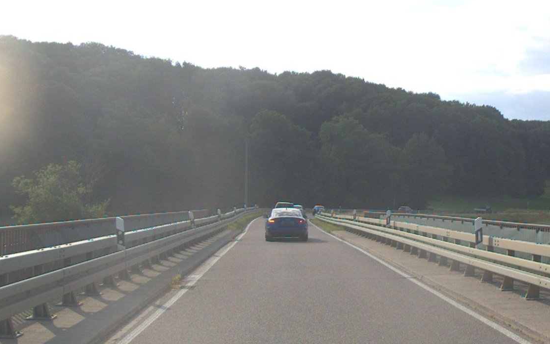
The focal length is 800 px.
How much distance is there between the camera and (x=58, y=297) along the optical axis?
11.5 meters

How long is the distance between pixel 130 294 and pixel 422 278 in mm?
6000

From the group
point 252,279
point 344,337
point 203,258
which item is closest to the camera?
point 344,337

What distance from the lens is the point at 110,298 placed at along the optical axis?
1154cm

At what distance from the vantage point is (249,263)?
63.9ft

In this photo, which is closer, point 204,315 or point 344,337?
point 344,337

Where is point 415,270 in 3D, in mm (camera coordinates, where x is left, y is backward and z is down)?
(-3008, -16852, 1999)

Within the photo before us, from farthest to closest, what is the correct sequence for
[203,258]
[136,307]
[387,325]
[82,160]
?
1. [82,160]
2. [203,258]
3. [136,307]
4. [387,325]

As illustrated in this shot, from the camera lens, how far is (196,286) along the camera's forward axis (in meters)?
14.2

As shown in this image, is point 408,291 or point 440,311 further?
point 408,291

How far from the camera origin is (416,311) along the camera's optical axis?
10.7 m

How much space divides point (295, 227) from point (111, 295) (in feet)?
70.5

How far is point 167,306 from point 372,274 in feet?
19.2

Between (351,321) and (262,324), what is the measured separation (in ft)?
3.64

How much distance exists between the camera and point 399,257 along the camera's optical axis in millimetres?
19722

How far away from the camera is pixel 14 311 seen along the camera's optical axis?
8947mm

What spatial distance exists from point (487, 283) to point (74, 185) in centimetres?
3676

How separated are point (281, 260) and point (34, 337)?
39.5ft

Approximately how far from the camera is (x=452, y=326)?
927 cm

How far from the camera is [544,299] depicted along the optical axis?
10.8 meters

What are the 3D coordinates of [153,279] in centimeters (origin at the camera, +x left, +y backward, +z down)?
(213, -1429, 182)

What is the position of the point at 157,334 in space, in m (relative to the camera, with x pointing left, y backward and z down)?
(1.31, -9.05, 1.74)

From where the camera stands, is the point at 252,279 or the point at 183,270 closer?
the point at 252,279
